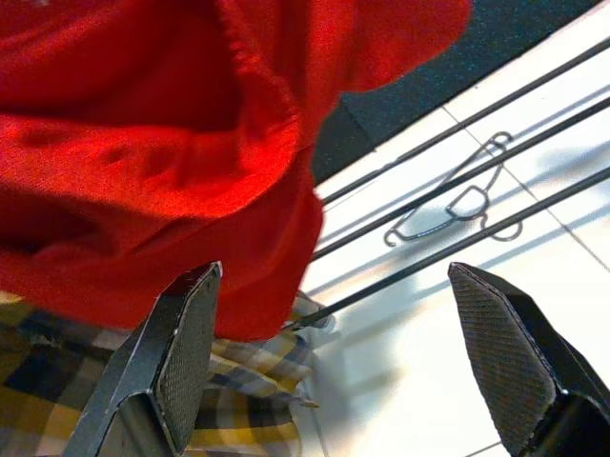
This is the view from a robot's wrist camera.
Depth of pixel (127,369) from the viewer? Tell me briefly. From the lens, pixel (127,369) is about 6.9 cm away.
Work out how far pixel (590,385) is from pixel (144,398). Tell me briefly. The distance from pixel (590,385) to pixel (144,398) is 7.7 cm.
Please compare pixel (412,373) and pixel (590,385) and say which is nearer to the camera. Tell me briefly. Looking at pixel (412,373) and pixel (590,385), what sits nearer the lens is pixel (590,385).
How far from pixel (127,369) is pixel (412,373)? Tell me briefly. The distance from pixel (412,373) to pixel (127,369) is 67.2 cm.
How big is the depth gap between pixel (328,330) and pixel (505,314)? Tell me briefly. Subtracting the depth of pixel (505,314) from that of pixel (328,330) gives 68.2 cm.
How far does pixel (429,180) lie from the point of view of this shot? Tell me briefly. The depth of pixel (429,180) is 83.2 cm.
